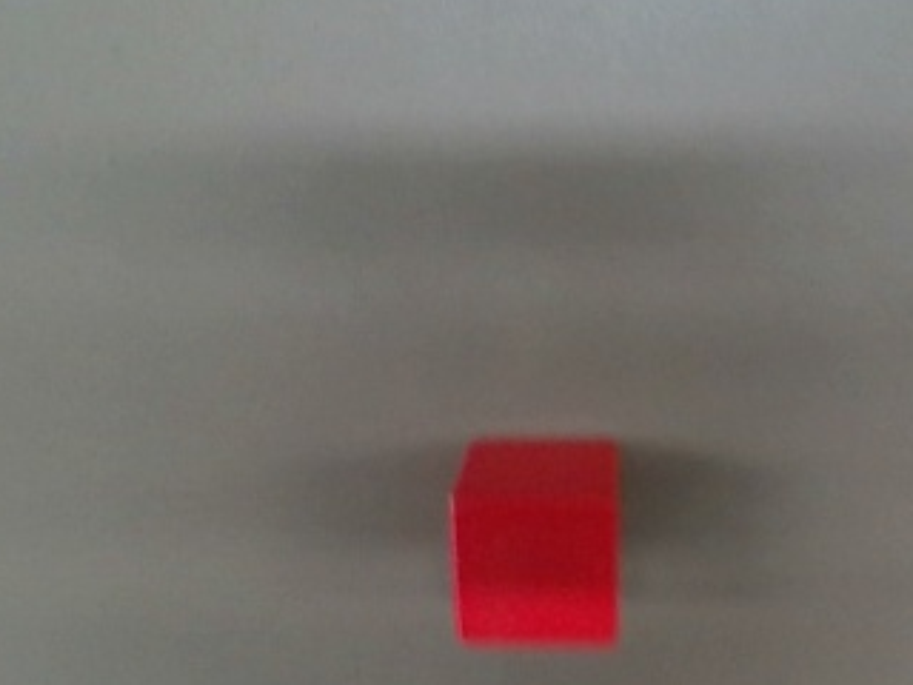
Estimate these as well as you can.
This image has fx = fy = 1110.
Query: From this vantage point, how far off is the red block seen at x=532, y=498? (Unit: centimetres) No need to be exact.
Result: 31 centimeters
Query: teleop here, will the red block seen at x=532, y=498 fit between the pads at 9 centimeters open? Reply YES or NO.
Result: YES
